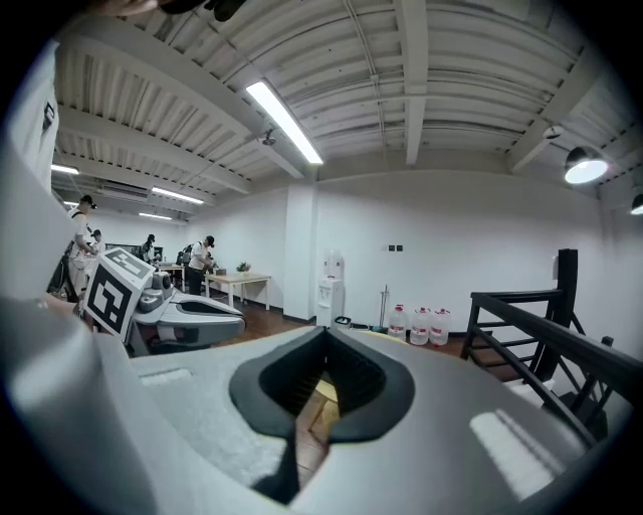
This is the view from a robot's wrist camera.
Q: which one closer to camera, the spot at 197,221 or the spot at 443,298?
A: the spot at 443,298
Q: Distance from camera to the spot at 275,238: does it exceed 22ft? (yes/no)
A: no
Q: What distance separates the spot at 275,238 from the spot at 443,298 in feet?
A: 9.6ft
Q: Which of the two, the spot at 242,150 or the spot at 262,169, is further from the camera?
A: the spot at 262,169
